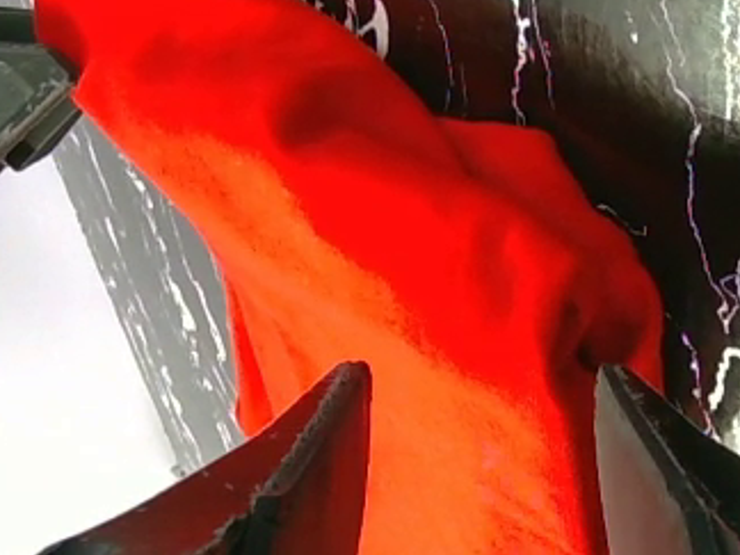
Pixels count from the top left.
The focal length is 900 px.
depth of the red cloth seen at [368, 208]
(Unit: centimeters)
Measured from the camera, the red cloth seen at [368, 208] is 17.1 cm away.

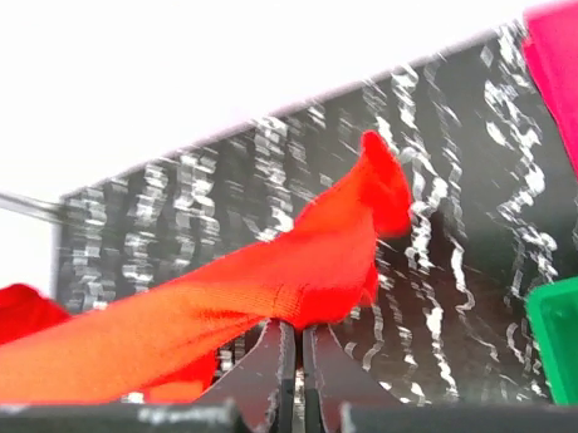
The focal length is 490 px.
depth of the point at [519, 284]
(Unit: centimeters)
Measured from the camera, the point at [519, 284] is 52.2 cm away.

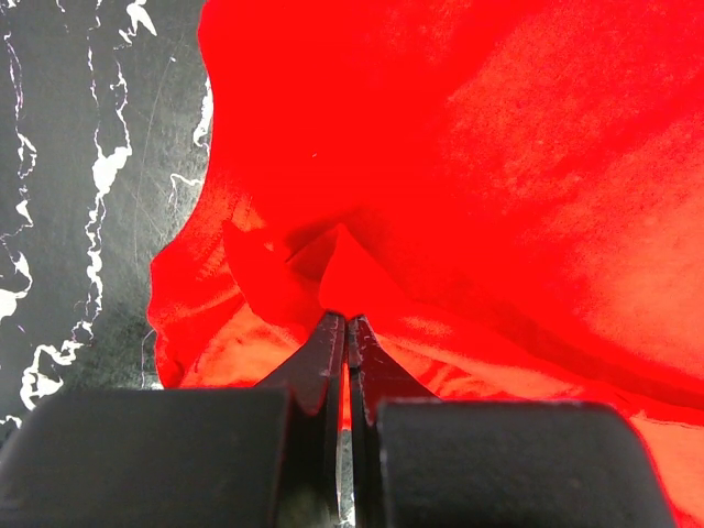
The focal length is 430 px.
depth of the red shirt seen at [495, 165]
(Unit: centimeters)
Measured from the camera, the red shirt seen at [495, 165] is 19.8 cm away.

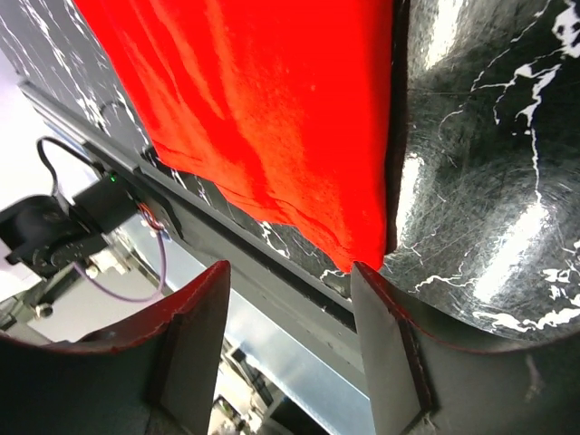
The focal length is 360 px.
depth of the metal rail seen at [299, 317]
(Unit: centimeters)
Measured from the camera, the metal rail seen at [299, 317] is 34.4 cm away.

